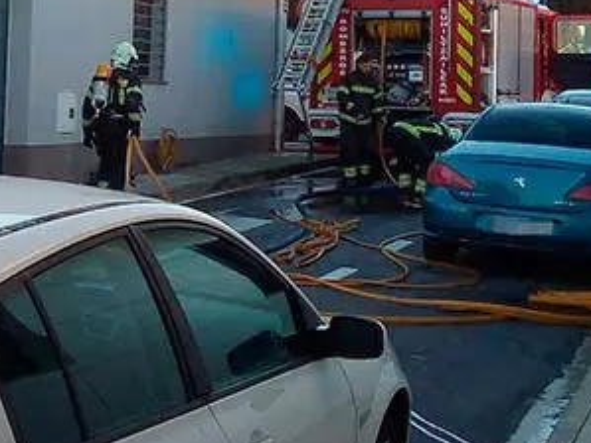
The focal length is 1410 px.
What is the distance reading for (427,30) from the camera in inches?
752

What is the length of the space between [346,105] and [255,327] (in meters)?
12.2

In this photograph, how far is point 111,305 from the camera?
3.29 m

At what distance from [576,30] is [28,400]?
77.7 ft

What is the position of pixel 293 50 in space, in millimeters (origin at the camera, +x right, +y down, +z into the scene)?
(-26, -2329, 19376)

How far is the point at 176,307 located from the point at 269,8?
21078 mm

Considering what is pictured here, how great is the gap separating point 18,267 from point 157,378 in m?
0.61

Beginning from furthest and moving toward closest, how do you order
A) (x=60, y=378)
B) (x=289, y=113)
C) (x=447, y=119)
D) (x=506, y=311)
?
(x=289, y=113) > (x=447, y=119) > (x=506, y=311) > (x=60, y=378)

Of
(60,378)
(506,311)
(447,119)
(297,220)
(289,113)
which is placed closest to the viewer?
(60,378)

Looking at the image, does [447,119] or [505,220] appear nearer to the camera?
[505,220]

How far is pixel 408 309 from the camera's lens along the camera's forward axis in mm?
10168

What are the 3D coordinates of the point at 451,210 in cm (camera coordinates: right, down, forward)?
(120, -10, 1137)

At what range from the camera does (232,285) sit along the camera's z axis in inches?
163

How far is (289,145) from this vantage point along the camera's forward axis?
24334 mm

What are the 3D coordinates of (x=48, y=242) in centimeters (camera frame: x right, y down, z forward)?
(-54, 5, 306)

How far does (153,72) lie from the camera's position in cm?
1996

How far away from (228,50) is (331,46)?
3277 millimetres

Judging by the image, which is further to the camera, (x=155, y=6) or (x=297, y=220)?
(x=155, y=6)

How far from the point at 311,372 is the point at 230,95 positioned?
1835 cm

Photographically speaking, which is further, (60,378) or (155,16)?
(155,16)

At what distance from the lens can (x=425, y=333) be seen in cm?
948

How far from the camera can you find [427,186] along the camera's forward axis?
11620 mm

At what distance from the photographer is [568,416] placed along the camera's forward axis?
7.21 m
